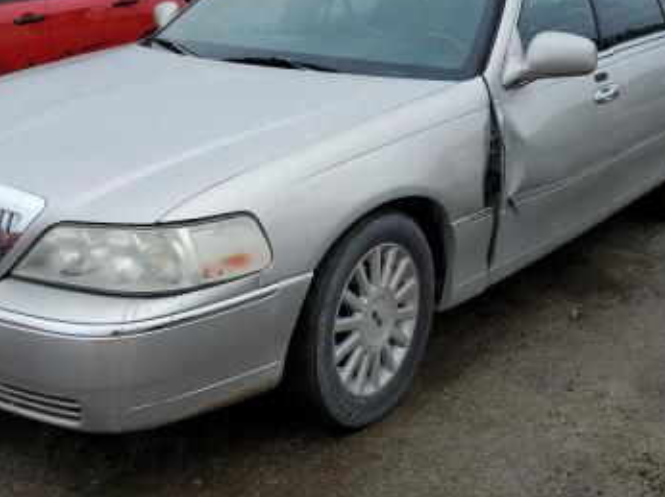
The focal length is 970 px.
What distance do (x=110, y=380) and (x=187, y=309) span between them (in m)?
0.26

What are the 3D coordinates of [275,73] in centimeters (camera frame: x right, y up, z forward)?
(-21, 64, 350)

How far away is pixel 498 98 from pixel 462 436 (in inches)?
47.0

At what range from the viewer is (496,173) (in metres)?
3.48

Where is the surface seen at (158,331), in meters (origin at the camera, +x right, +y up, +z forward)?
(-0.44, -0.21, 2.44)

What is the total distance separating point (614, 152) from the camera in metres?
4.33

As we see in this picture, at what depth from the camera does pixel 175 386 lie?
2.54 meters

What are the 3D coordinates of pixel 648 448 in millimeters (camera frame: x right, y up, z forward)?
(1019, -645, 3195)

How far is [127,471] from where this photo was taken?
2.96 meters

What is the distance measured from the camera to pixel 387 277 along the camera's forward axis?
3.12 metres

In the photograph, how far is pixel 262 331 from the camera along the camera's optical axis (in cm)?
267

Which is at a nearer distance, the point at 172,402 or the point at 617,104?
the point at 172,402

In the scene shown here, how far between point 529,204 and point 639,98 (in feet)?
3.74

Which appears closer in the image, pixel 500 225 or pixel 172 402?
pixel 172 402

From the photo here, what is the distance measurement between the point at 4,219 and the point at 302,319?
89 cm

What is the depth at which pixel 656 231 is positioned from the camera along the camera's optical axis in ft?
17.9

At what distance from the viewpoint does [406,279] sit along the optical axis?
3.22 m

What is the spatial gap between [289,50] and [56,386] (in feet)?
5.81

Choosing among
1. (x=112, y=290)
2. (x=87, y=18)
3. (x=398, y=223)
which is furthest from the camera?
(x=87, y=18)

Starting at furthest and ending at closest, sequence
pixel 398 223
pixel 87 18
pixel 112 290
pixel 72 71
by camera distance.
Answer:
pixel 87 18 → pixel 72 71 → pixel 398 223 → pixel 112 290

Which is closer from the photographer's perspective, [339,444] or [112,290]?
[112,290]

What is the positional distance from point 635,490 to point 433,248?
3.32ft

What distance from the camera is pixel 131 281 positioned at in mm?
2475
